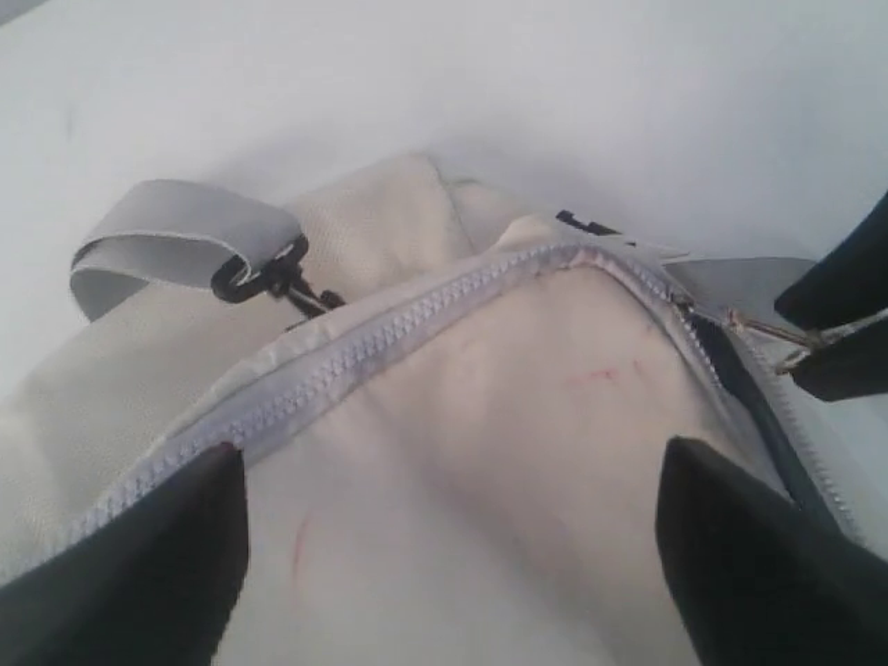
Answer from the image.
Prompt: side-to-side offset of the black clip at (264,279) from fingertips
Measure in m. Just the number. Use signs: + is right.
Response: -0.069

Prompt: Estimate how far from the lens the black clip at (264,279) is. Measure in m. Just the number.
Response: 0.260

